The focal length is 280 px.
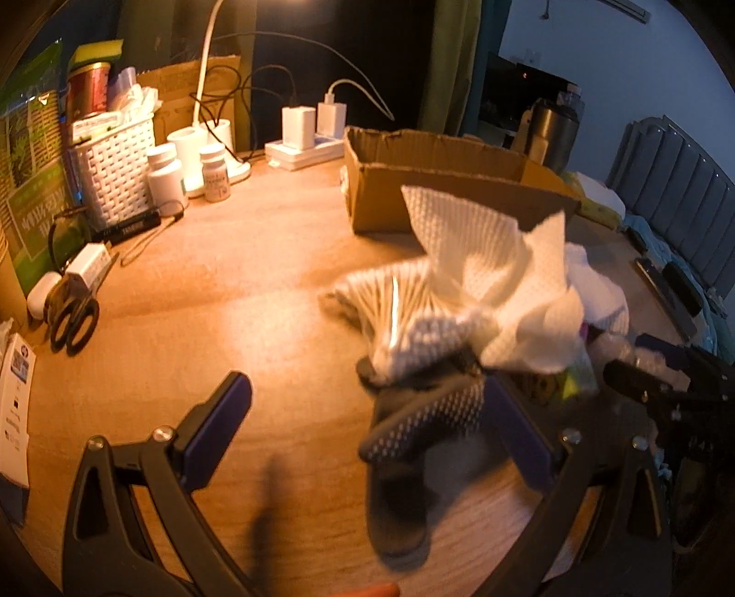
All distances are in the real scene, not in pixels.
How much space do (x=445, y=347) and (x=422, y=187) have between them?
0.14 meters

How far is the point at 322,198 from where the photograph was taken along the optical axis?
0.29 meters

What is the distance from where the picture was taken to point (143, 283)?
178mm

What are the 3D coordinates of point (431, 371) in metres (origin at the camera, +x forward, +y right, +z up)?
(0.141, 0.035, -0.039)

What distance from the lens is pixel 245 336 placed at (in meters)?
0.16

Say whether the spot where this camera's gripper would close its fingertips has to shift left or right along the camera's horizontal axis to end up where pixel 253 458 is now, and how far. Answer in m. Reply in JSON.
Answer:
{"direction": "left", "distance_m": 0.054}

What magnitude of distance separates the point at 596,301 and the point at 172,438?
26.7cm

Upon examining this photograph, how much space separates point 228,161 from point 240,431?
1.046 feet

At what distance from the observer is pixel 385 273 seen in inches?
6.73

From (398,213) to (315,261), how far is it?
3.25 inches

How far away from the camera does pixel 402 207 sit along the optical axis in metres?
0.23

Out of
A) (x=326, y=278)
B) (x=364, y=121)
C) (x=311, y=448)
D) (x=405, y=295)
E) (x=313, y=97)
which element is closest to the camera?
(x=311, y=448)

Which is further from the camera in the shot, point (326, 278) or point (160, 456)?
point (326, 278)

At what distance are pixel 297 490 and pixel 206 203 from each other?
0.966 feet

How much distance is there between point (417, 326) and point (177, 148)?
0.34 metres

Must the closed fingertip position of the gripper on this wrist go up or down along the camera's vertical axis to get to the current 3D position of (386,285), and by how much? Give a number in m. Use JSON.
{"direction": "up", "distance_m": 0.042}

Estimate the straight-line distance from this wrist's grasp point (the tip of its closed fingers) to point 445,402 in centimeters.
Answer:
4.1

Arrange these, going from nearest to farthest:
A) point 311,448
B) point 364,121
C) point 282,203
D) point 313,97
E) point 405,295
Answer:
point 311,448, point 405,295, point 282,203, point 313,97, point 364,121

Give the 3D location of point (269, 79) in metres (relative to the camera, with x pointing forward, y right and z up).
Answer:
(0.423, -0.196, 0.447)

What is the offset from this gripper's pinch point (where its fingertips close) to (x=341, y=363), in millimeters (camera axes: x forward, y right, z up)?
(27, -14, -3)

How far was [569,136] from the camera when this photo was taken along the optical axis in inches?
12.38

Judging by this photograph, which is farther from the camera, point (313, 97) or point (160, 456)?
point (313, 97)

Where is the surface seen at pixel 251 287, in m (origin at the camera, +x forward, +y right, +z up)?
(0.190, -0.081, 0.007)

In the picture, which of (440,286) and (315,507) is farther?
(440,286)

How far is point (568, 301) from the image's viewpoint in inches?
4.13

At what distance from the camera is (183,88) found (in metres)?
0.23

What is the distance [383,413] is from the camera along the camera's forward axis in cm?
11.5
